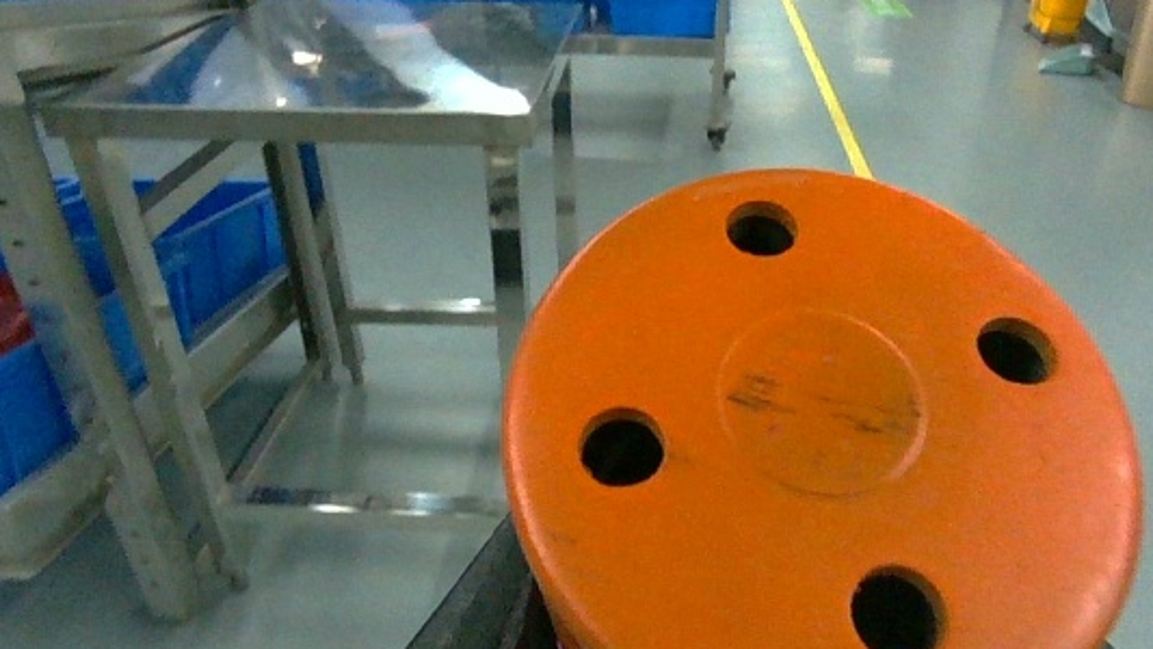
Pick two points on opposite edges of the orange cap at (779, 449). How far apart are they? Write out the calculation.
Real span ≈ 4.9 cm
Edges: (524, 336), (1121, 601)
Span in pixels = sqrt((1121 - 524)^2 + (601 - 336)^2) = 653 px
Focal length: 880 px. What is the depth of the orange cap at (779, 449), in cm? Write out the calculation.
Distance = focal length * real span / span in pixels = 880 * 4.9 / 653 = 6.6 cm
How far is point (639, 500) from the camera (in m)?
0.06
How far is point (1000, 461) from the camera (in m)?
0.06
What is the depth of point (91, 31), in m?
1.06
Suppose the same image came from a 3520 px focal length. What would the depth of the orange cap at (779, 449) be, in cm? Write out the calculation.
Distance = focal length * real span / span in pixels = 3520 * 4.9 / 653 = 26.4 cm
